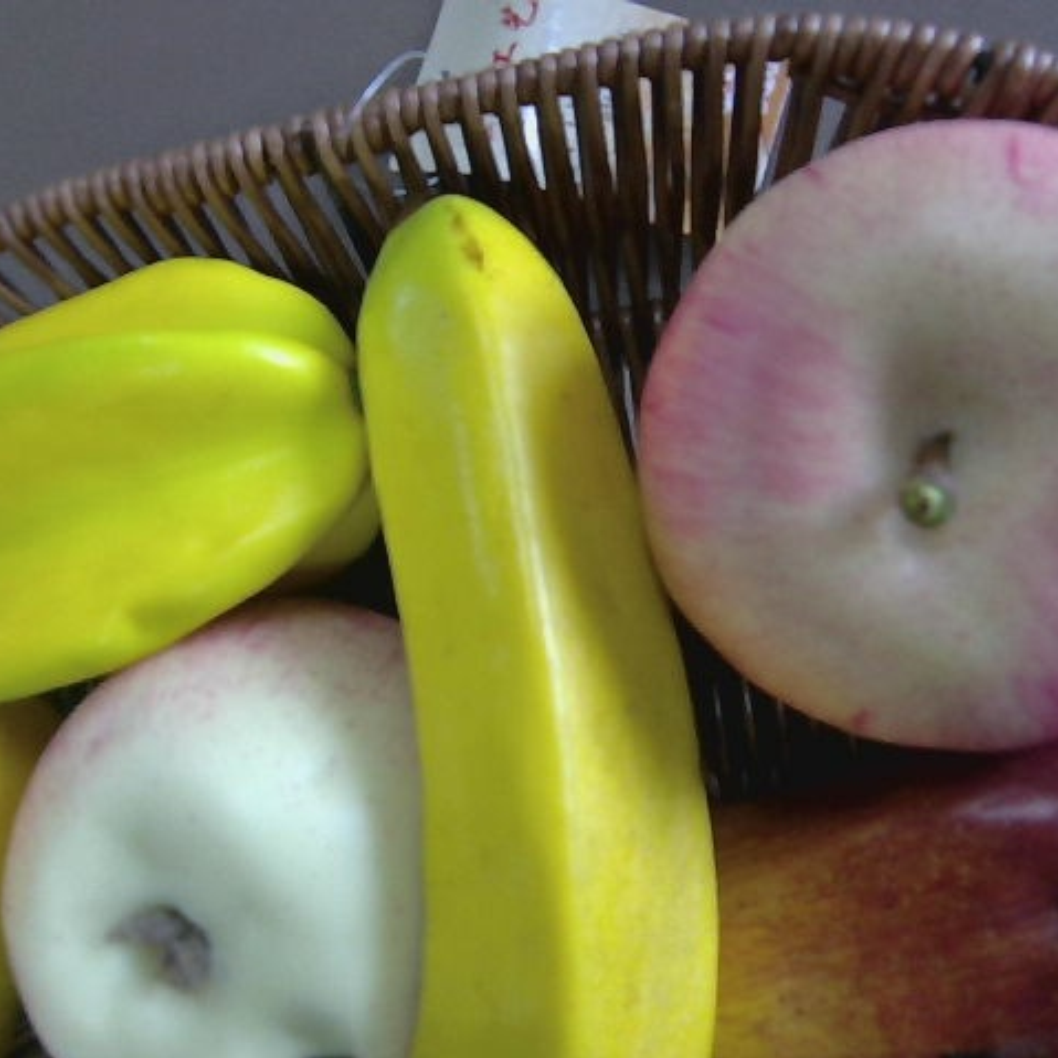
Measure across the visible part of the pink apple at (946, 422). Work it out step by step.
True span ≈ 7.5 cm
Opposite edges: (946, 122), (946, 745)
Span in pixels = 745 - 122 = 623 px
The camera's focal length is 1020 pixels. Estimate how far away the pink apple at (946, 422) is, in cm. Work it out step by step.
Distance = focal length * true span / span in pixels = 1020 * 7.5 / 623 = 12.3 cm
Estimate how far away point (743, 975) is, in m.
0.141
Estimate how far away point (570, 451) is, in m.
0.130
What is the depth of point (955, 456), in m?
0.116
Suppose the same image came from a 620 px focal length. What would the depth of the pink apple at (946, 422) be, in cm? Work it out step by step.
Distance = focal length * true span / span in pixels = 620 * 7.5 / 623 = 7.5 cm
